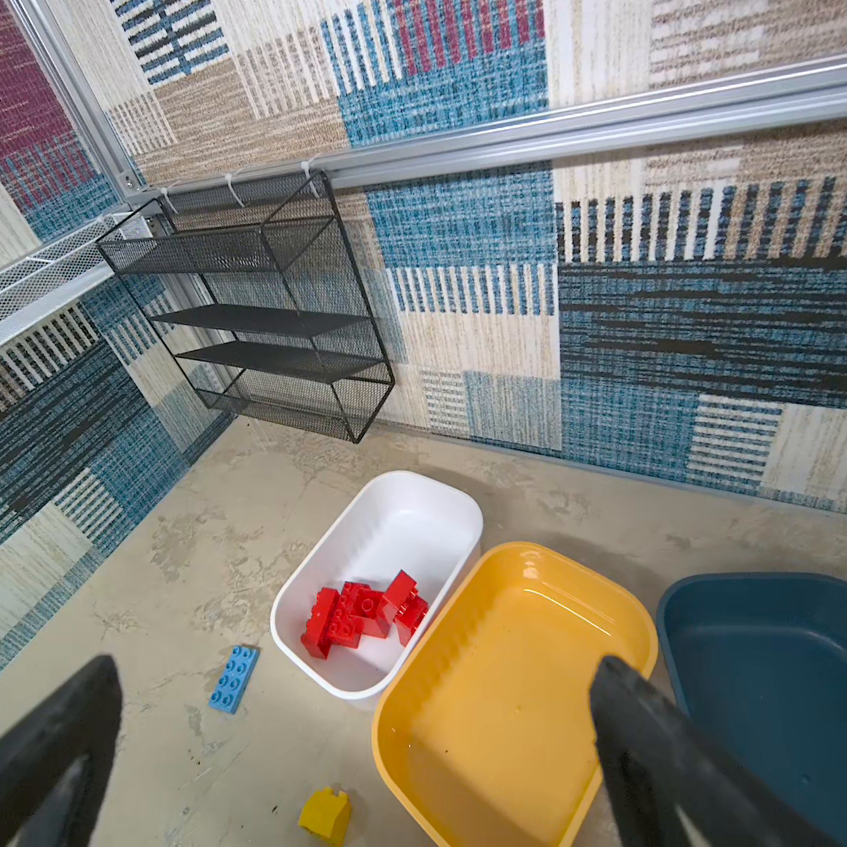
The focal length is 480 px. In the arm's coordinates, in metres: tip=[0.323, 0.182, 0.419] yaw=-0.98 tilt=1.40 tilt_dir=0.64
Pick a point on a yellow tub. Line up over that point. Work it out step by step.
Yellow tub: pixel (485, 736)
Spot straight below the gripper: below the image
Gap right in the image: about 0.008 m
Gap up in the image: about 0.137 m
Image right, in the arm's axes = (cos(yaw), sin(yaw)) = (cos(-0.98), sin(-0.98)) = (0.557, -0.830)
Image up, in the arm's axes = (-sin(yaw), cos(yaw)) = (0.830, 0.557)
Move = gap right * image right + gap up * image up = 0.008 * (0.557, -0.830) + 0.137 * (0.830, 0.557) = (0.118, 0.070) m
Goal = tip + move = (0.323, 0.182) + (0.118, 0.070) = (0.441, 0.252) m
Distance to move = sqrt(0.118^2 + 0.070^2) = 0.137 m
Lined up already (within 0.02 m)? 0.137 >= 0.02, so no
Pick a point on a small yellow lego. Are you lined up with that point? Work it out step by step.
Small yellow lego: pixel (325, 816)
Spot straight below the gripper: below the image
Gap right in the image: about -0.135 m
Gap up in the image: about 0.088 m
Image right, in the arm's axes = (cos(yaw), sin(yaw)) = (cos(-0.98), sin(-0.98)) = (0.557, -0.830)
Image up, in the arm's axes = (-sin(yaw), cos(yaw)) = (0.830, 0.557)
Move = gap right * image right + gap up * image up = -0.135 * (0.557, -0.830) + 0.088 * (0.830, 0.557) = (-0.002, 0.161) m
Goal = tip + move = (0.323, 0.182) + (-0.002, 0.161) = (0.321, 0.343) m
Distance to move = sqrt((-0.002)^2 + 0.161^2) = 0.161 m
Lined up (within 0.02 m)? 0.161 >= 0.02, so no
